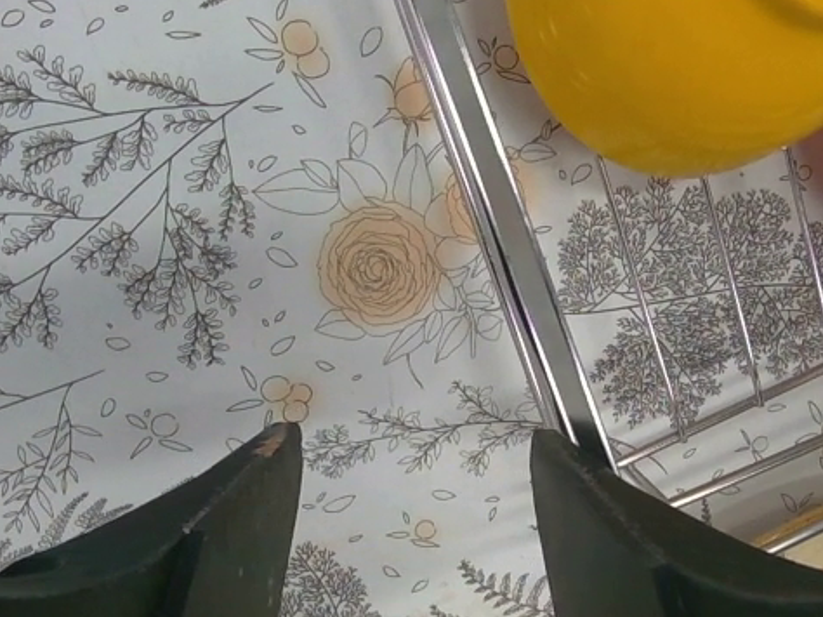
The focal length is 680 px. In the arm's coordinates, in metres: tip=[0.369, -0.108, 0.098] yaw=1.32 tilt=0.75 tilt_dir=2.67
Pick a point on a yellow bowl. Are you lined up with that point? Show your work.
Yellow bowl: pixel (686, 56)
Spot straight below the gripper: (368, 379)
Offset right in the image ~ 0.058 m
Offset up in the image ~ 0.083 m
Image right, in the arm's axes = (cos(yaw), sin(yaw)) = (cos(1.32), sin(1.32)) = (0.248, 0.969)
Image up, in the arm's axes = (-sin(yaw), cos(yaw)) = (-0.969, 0.248)
Move = offset right * image right + offset up * image up = 0.058 * (0.248, 0.969) + 0.083 * (-0.969, 0.248) = (-0.066, 0.077) m
New position = tip + move = (0.369, -0.108) + (-0.066, 0.077) = (0.303, -0.031) m
Length of the move = sqrt((-0.066)**2 + 0.077**2) = 0.101 m
Lined up (within 0.02 m)? 0.101 >= 0.02, so no
